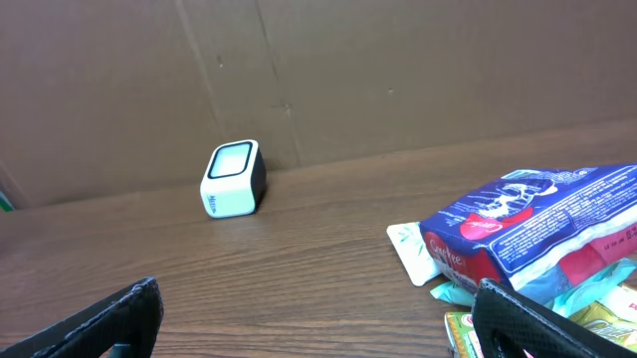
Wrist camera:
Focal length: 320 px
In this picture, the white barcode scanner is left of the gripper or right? Left
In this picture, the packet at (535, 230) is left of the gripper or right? Right
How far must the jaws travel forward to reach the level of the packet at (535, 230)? Roughly 9.6 centimetres
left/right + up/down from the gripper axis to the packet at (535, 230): Right: 13.6 centimetres; down: 4.1 centimetres
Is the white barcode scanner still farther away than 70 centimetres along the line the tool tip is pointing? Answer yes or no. No
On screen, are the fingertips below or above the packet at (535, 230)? Below
